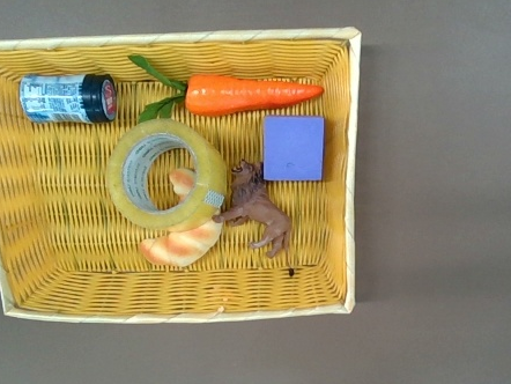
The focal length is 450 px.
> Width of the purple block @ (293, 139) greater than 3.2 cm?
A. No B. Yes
B
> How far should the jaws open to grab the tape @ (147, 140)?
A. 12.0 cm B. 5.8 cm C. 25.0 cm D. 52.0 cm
A
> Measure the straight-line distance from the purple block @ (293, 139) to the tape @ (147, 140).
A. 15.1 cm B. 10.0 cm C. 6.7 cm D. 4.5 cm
A
